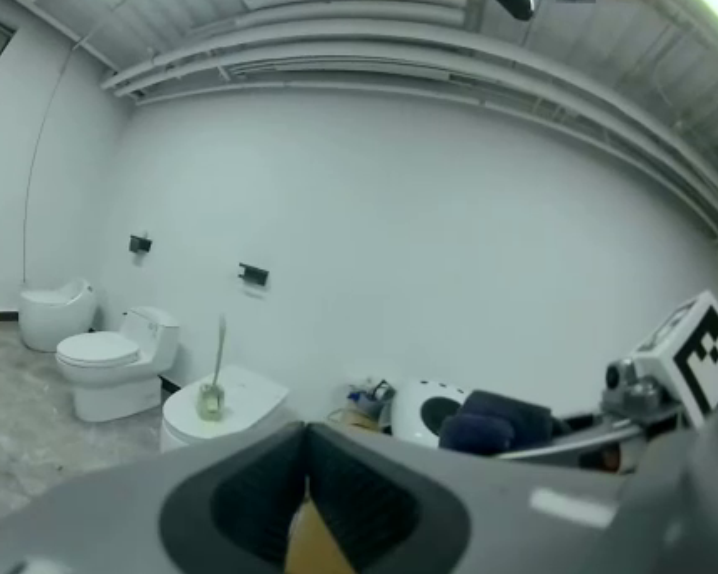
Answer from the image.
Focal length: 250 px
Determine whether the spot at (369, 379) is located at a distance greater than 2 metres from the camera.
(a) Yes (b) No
b
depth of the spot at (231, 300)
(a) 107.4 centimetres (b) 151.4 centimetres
b
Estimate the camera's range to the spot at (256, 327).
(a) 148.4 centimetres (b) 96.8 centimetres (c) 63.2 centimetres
a
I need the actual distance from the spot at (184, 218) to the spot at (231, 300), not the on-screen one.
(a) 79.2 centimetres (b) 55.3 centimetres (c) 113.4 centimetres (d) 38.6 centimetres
a
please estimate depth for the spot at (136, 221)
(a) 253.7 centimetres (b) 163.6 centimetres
b
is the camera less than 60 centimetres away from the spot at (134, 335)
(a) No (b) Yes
a
